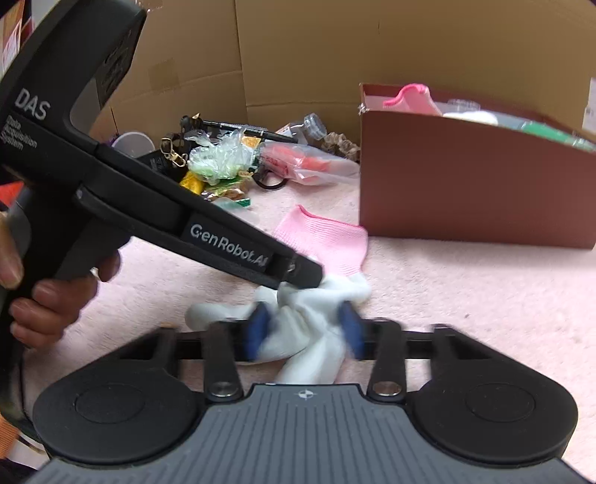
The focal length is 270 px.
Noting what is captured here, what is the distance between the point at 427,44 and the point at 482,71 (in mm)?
81

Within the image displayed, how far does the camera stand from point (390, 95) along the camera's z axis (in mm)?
291

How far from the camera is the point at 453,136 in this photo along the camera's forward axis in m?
0.145

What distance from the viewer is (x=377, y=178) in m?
0.176

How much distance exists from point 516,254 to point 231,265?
226mm

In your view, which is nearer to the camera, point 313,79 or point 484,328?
point 484,328

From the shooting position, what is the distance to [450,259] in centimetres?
19.4

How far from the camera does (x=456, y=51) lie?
0.834 feet

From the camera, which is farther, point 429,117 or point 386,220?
point 386,220

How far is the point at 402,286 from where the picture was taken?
0.180 meters

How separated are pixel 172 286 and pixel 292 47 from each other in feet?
1.088

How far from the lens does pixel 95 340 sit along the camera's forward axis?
154 mm

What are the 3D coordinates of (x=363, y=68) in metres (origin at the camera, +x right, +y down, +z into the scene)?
(0.076, -0.224, 0.308)

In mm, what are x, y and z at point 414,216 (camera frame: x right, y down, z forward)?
(78, -17, 188)

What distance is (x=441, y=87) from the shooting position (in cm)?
29.1

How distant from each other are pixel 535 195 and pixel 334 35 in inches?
11.85

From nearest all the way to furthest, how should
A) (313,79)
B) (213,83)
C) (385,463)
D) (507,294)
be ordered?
(385,463)
(507,294)
(313,79)
(213,83)

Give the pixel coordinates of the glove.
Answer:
[320,238]
